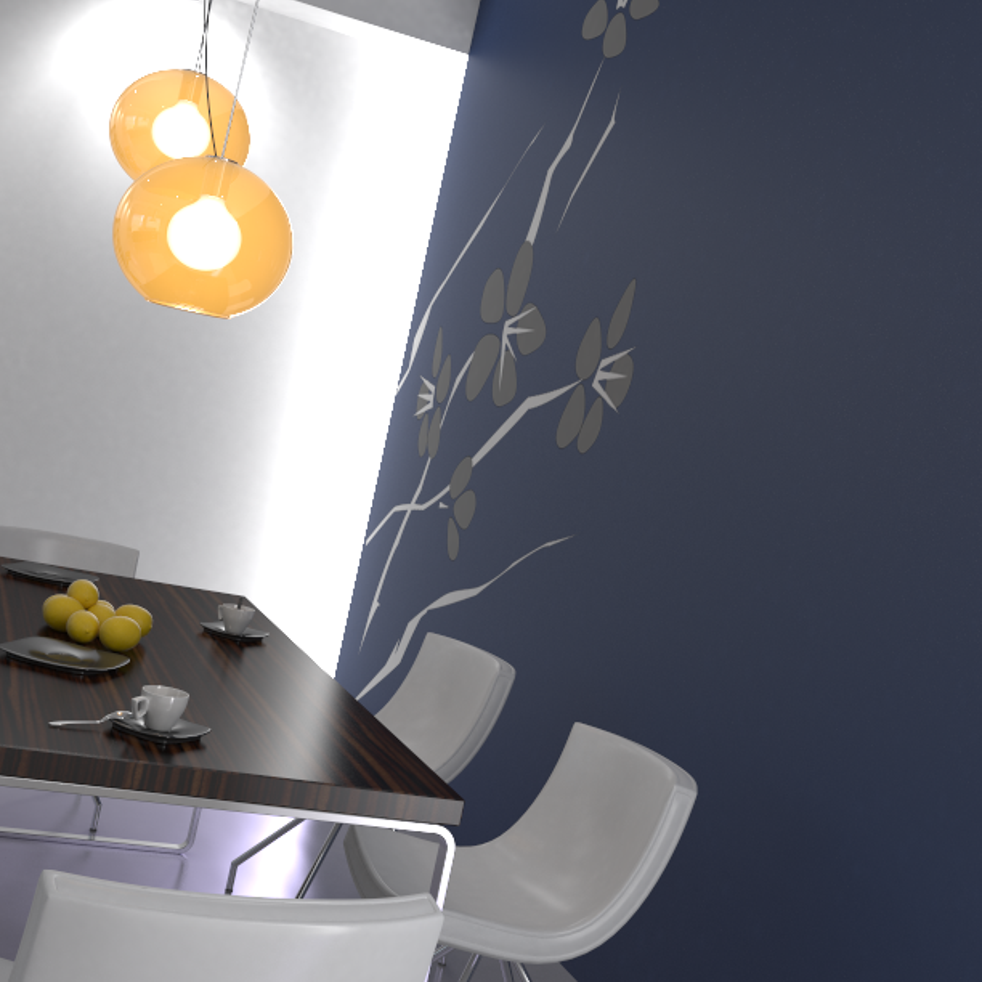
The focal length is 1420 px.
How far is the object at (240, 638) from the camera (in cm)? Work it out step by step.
Opposite edges: (200, 623), (265, 639)
Real size: about 17.0 cm
Size in the image = sqrt((265 - 200)^2 + (639 - 623)^2) = 67 px
Depth = focal length * real size / size in the image = 1420 * 17.0 / 67 = 360.3 cm
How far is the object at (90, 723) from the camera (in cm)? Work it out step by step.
Opposite edges: (51, 727), (132, 714)
Real size: about 13.8 cm
Size in the image = sqrt((132 - 51)^2 + (727 - 714)^2) = 82 px
Depth = focal length * real size / size in the image = 1420 * 13.8 / 82 = 239.0 cm
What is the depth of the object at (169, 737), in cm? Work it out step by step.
Opposite edges: (108, 719), (208, 733)
Real size: about 17.5 cm
Size in the image = sqrt((208 - 108)^2 + (733 - 719)^2) = 101 px
Depth = focal length * real size / size in the image = 1420 * 17.5 / 101 = 246.0 cm
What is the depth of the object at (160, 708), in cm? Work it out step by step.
Opposite edges: (132, 701), (188, 701)
Real size: about 9.7 cm
Size in the image = 188 - 132 = 56 px
Depth = focal length * real size / size in the image = 1420 * 9.7 / 56 = 246.0 cm
